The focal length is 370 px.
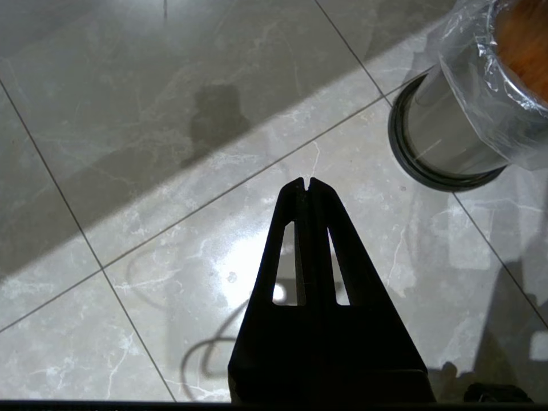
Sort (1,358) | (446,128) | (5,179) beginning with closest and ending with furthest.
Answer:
(446,128) < (1,358) < (5,179)

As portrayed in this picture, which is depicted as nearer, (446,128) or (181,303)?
(446,128)

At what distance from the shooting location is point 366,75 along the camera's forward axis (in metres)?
0.727

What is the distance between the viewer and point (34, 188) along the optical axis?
68.8 centimetres

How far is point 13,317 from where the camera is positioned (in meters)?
0.648

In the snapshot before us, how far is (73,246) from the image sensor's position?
0.668 meters

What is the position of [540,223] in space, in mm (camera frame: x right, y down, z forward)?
(483, 33, 672)

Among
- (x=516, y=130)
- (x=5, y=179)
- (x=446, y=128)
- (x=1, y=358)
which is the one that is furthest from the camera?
(x=5, y=179)

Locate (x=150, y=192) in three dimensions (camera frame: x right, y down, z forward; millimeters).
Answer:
(-225, -24, 684)

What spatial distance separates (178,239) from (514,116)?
53.0cm

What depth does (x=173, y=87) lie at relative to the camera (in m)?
0.723

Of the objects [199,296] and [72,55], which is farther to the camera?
[72,55]

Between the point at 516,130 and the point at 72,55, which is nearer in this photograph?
the point at 516,130

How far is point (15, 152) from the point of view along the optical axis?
70.1 centimetres

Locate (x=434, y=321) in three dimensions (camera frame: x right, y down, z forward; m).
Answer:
(0.279, 0.201, 0.643)

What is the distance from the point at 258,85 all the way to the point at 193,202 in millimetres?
258

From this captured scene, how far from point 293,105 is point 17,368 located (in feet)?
2.211

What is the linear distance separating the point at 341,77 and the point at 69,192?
0.554 metres

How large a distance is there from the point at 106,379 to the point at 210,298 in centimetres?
22.1

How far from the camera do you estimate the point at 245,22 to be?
74.9 centimetres

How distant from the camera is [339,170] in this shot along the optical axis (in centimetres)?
69.2

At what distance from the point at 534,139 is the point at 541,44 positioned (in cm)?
20.2

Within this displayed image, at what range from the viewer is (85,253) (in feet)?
2.182
